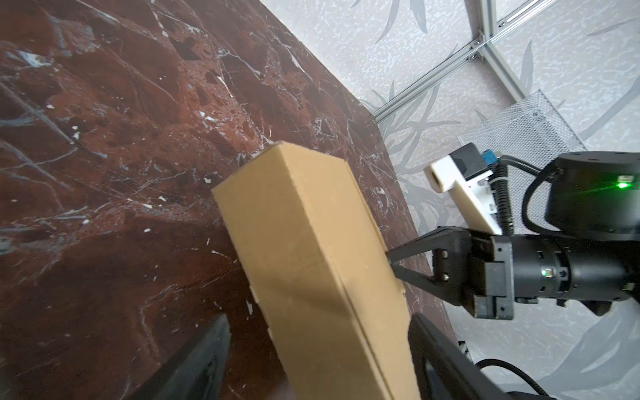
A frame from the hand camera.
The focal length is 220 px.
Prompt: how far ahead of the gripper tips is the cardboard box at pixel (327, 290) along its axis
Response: 16 mm.

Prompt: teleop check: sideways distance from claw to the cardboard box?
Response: Right 4 mm.

